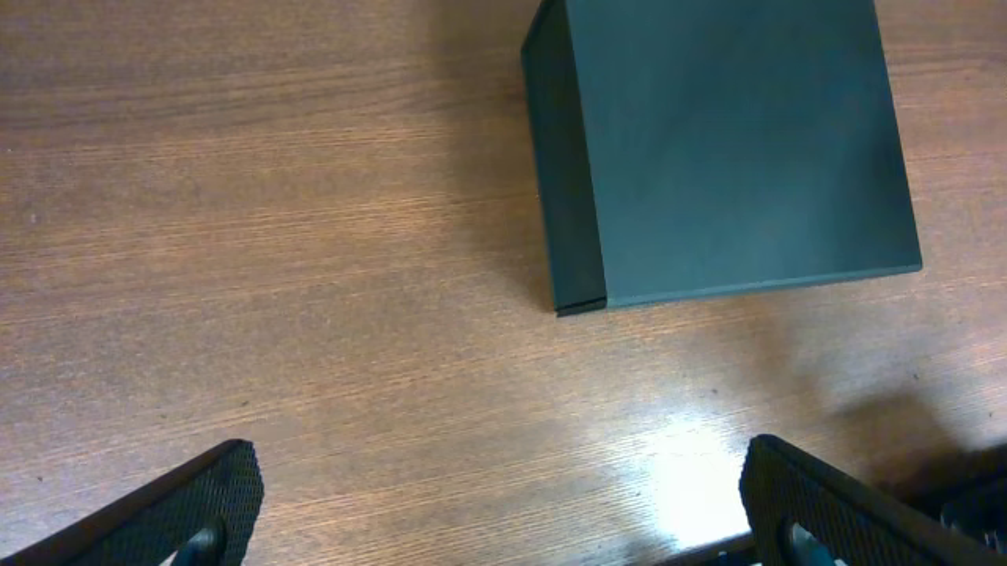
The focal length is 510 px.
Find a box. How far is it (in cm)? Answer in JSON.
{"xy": [726, 186], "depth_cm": 27.2}
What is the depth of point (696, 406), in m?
0.350
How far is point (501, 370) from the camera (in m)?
0.322
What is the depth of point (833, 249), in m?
0.283
